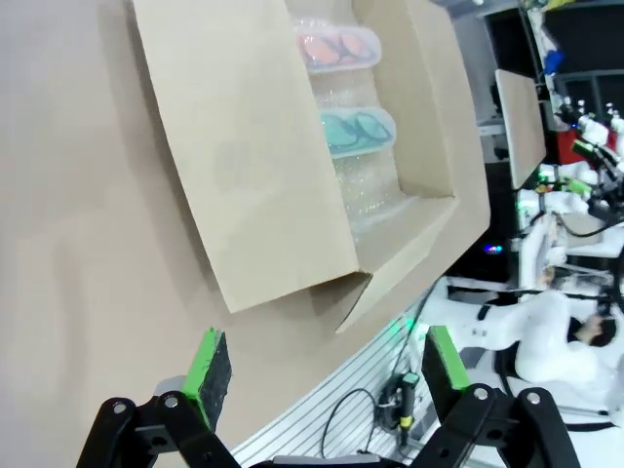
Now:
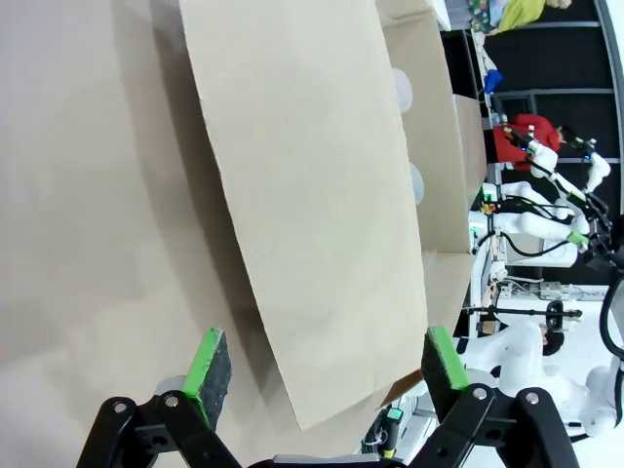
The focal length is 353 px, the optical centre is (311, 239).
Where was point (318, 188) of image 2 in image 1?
[225, 108]
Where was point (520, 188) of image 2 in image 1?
[577, 169]
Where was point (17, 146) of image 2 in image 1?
[37, 93]
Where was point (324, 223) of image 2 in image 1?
[231, 133]
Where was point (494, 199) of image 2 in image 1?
[551, 180]
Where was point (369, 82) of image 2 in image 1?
[266, 29]
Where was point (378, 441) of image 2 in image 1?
[391, 404]
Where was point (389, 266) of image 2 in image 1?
[294, 169]
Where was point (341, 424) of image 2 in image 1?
[302, 343]
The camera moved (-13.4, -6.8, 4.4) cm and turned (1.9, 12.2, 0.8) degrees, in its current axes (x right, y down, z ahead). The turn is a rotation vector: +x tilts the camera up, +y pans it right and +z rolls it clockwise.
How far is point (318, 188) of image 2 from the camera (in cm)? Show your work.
Match in image 1: (225, 108)
Lens distortion: too large to triangulate
Depth by eye ≈ 21.2 cm
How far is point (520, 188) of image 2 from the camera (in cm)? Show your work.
Match in image 1: (577, 169)
Lens distortion: too large to triangulate
Depth by eye ≈ 240.1 cm
